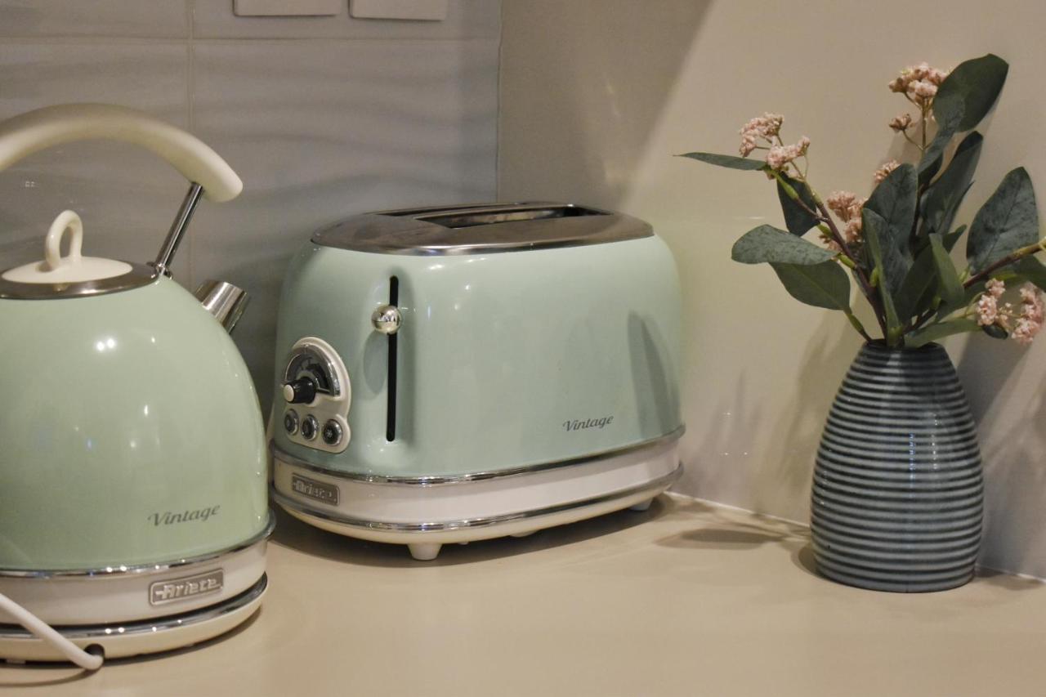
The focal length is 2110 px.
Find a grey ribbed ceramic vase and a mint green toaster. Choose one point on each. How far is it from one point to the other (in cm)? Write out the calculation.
Grey ribbed ceramic vase: pixel (899, 475), depth ~ 139.2 cm
Mint green toaster: pixel (477, 373), depth ~ 142.6 cm
Offset across the image ~ 28.6 cm
Depth offset = 142.6 - 139.2 = 3.4 cm
Straight-line distance = sqrt(offset across the image**2 + depth offset**2) = sqrt(28.6**2 + 3.4**2) = 28.8 cm
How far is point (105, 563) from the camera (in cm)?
123.8
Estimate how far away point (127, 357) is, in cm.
123.9
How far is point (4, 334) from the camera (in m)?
1.230
